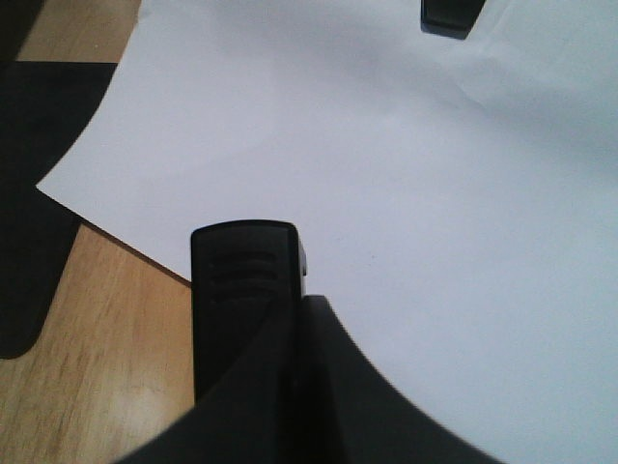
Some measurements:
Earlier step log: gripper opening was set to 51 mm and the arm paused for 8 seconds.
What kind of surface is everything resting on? A brown wooden surface
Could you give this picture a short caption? Dark objects around a blank white expanse
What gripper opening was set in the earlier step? The gripper opening was set to 51 mm.
depth of the paper located at <386, 145> relative to the surface at <584, 338>, how much more 56 mm
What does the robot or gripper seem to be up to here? It seems to be reaching toward or handling something dark, though the exact task isn't clear.
